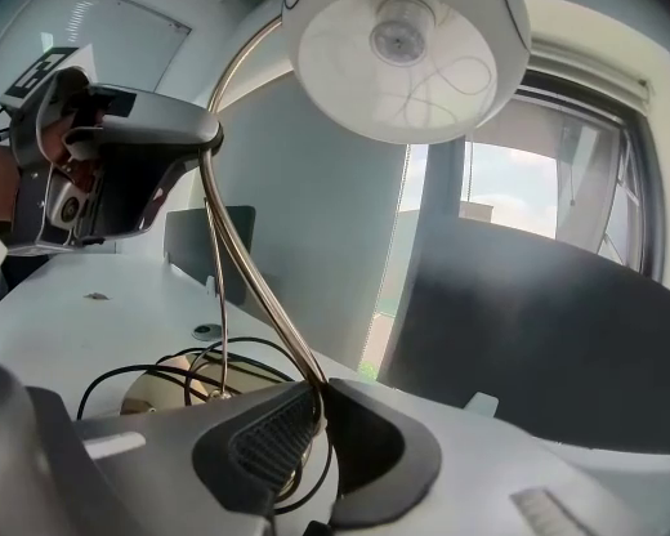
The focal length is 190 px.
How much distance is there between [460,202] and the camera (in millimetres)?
462

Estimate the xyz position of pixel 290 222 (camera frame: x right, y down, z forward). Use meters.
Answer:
(-0.133, -0.139, 0.574)

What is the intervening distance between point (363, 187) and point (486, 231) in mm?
340

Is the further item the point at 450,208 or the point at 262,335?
the point at 450,208

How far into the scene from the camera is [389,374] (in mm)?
236

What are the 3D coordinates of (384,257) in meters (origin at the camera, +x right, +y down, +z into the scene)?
(0.114, -0.026, 0.440)

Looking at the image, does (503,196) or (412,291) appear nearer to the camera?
(412,291)

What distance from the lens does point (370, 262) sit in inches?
17.91

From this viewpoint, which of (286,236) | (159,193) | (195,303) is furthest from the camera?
(286,236)

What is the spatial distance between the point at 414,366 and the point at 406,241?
351 mm

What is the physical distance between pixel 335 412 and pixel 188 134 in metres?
0.190

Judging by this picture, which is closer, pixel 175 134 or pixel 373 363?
pixel 175 134

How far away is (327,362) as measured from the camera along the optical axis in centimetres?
29.7

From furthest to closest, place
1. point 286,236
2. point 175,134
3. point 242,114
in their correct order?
point 242,114, point 286,236, point 175,134

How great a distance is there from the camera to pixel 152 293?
0.400m

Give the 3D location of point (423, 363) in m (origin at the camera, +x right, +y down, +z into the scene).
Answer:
(0.111, 0.118, 0.214)

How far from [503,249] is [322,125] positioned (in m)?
0.589

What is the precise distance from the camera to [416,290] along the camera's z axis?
222 mm

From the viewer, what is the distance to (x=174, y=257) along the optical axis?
66.0 centimetres

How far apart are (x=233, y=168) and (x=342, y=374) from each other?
881mm

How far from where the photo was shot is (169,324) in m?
0.291

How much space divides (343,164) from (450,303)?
447 millimetres

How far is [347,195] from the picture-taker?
48.9 centimetres
